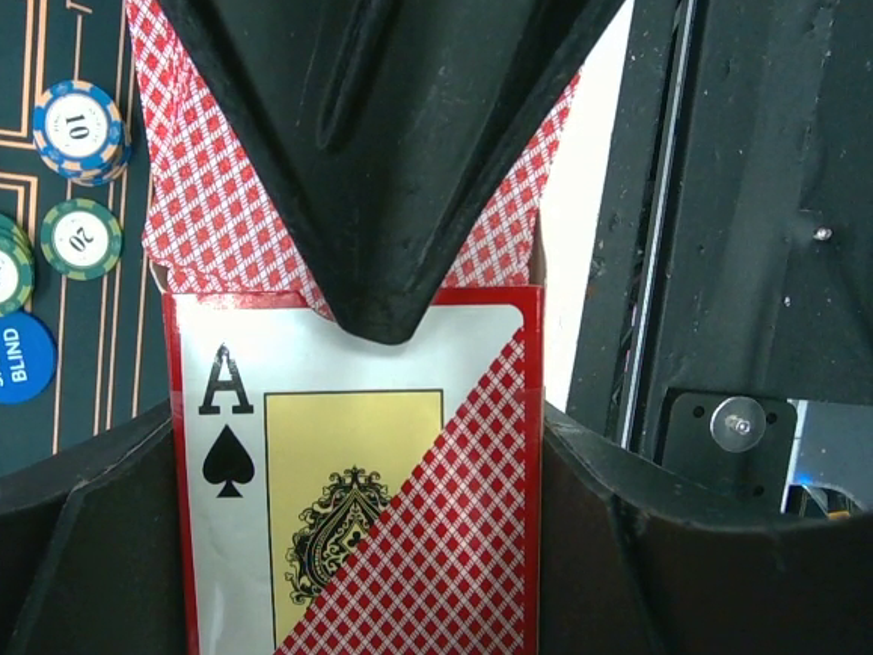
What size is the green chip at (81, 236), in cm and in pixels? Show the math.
Actual span ≈ 3.9 cm
Edges: (81, 199), (81, 279)
Span in the image = 279 − 199 = 80 px
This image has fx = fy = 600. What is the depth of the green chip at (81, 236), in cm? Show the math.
Depth = focal length × actual span / span in the image = 600 × 3.9 / 80 = 29.2 cm
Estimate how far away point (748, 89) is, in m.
0.297
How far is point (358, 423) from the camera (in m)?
0.102
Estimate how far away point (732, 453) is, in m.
0.314
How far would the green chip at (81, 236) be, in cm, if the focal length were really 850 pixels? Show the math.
Depth = focal length × actual span / span in the image = 850 × 3.9 / 80 = 41.4 cm
